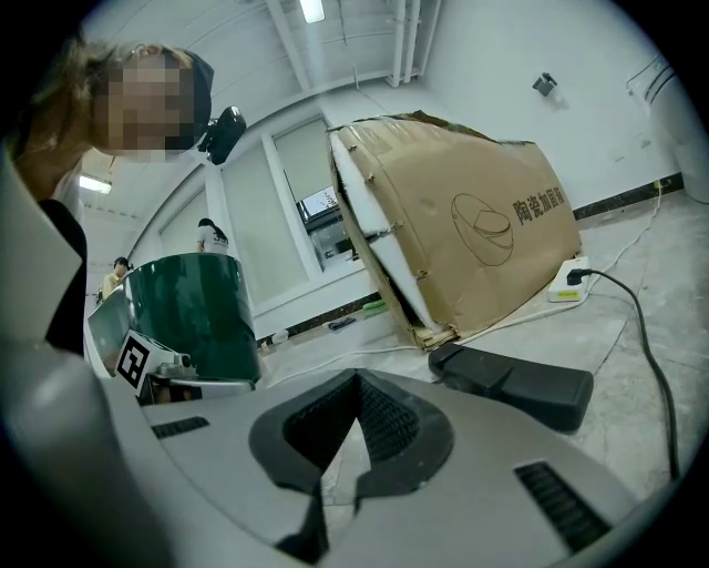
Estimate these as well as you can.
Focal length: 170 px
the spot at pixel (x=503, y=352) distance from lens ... 22.9 centimeters
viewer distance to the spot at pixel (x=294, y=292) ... 158.8 centimeters
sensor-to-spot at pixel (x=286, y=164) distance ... 176.2 centimeters
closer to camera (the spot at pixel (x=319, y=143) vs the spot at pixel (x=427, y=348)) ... The spot at pixel (x=427, y=348)
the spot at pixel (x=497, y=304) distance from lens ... 32.4 centimeters
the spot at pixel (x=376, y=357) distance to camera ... 45.4 centimeters
